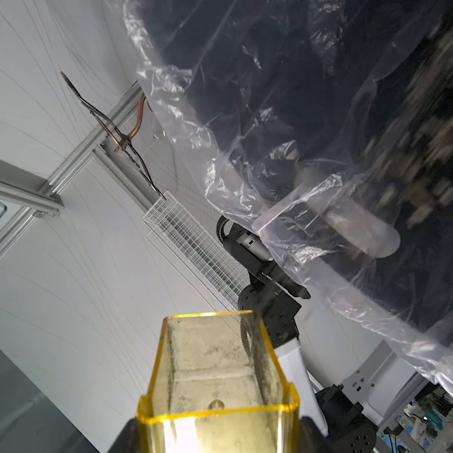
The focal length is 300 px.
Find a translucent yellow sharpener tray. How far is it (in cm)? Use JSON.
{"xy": [239, 420], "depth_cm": 8.5}
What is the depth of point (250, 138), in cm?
19.5
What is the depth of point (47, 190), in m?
0.753
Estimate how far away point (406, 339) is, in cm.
16.4
